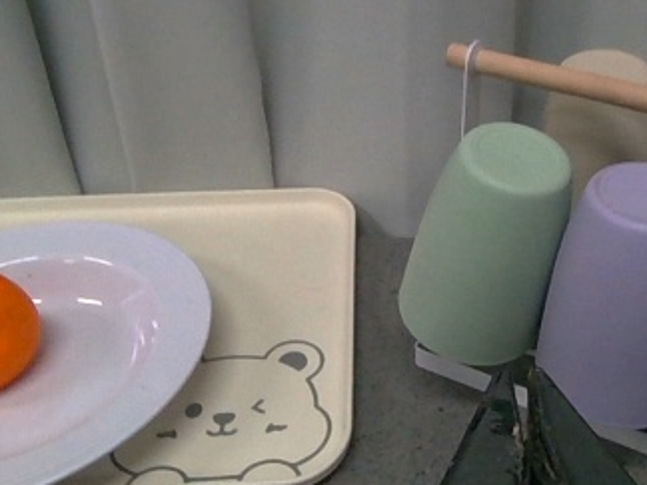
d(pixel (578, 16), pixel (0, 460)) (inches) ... 16.7
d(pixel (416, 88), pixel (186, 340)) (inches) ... 8.4
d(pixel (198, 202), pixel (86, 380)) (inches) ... 7.2
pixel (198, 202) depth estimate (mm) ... 619
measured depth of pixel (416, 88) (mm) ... 516
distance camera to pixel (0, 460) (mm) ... 437
